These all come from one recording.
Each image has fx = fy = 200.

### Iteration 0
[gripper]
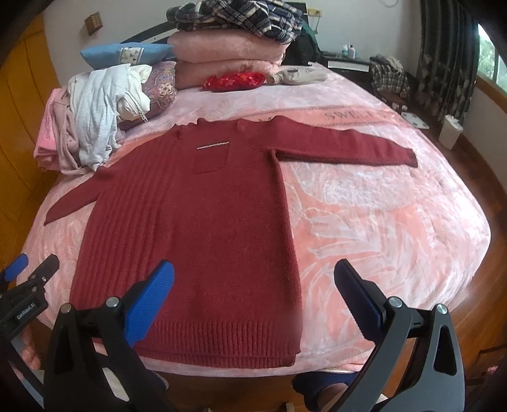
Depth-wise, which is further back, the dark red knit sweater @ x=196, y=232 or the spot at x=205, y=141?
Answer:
the spot at x=205, y=141
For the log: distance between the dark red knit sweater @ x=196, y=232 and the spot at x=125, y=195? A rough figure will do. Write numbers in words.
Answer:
twenty-four centimetres

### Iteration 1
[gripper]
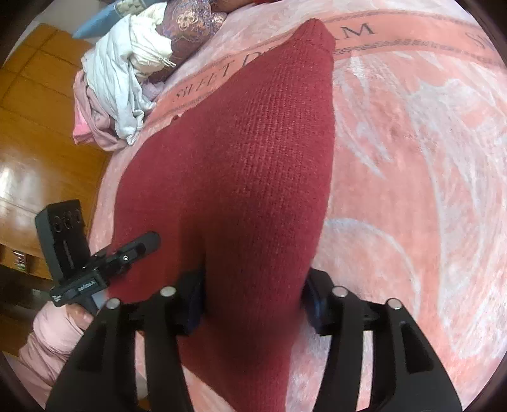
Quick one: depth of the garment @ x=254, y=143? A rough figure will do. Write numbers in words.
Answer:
nine centimetres
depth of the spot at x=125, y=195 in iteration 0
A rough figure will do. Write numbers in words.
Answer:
forty centimetres
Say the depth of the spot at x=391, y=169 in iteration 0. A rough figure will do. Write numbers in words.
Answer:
thirty-seven centimetres
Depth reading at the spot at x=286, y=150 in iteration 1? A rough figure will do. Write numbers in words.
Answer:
eight centimetres
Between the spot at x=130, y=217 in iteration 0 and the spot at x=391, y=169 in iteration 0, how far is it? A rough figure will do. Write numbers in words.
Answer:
sixty centimetres
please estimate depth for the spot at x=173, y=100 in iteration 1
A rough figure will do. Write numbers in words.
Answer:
thirty-seven centimetres
